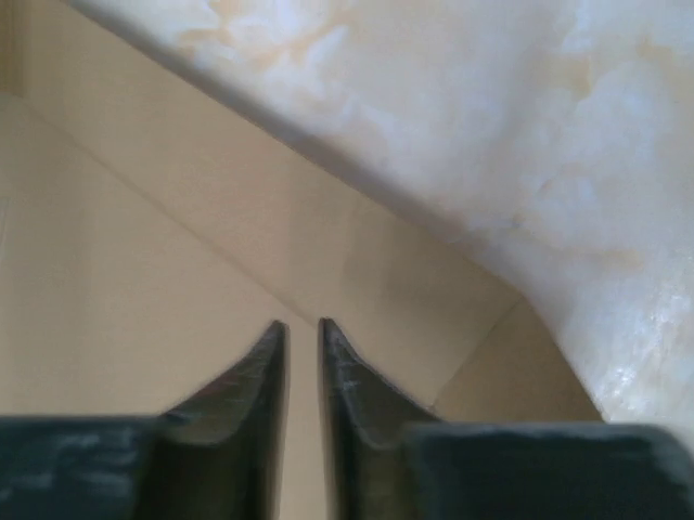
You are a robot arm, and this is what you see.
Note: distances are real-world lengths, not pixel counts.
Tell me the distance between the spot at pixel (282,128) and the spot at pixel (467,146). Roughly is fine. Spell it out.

seventy-one millimetres

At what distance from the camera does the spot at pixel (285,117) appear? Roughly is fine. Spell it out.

one hundred eighty-two millimetres

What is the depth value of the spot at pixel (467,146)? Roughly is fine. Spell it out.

one hundred fifty-nine millimetres

